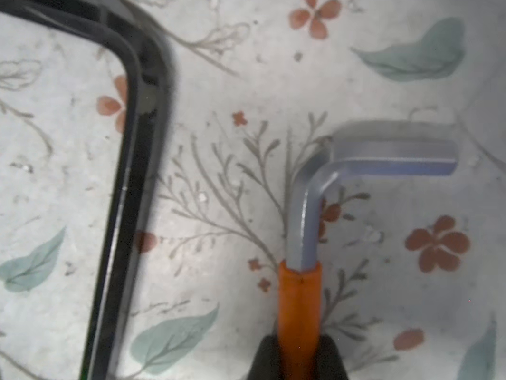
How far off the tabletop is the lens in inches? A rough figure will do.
3 in
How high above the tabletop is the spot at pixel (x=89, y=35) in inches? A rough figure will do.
0 in
